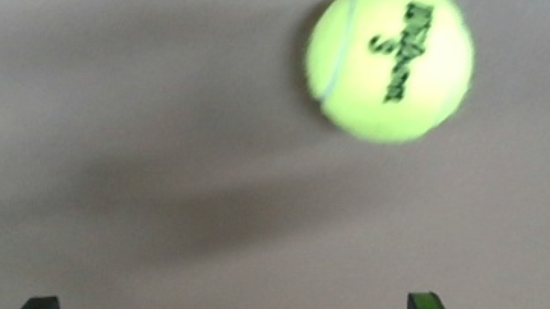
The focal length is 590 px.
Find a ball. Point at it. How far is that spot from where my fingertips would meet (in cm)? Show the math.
Where the fingertips would meet: at (235, 308), depth ≈ 16.4 cm
Ball: at (389, 60), depth ≈ 22.8 cm
Forward = object depth - fingertip depth = 22.8 - 16.4 = 6.4 cm
Right of the fingertips ≈ 5.6 cm
Down from the fingertips ≈ -7.3 cm
Total distance = sqrt(forward^2 + right^2 + down^2) = sqrt(6.4^2 + 5.6^2 + (-7.3)^2) = 11.2 cm
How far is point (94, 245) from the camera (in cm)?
29.3
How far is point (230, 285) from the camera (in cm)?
30.3
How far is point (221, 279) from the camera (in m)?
0.302
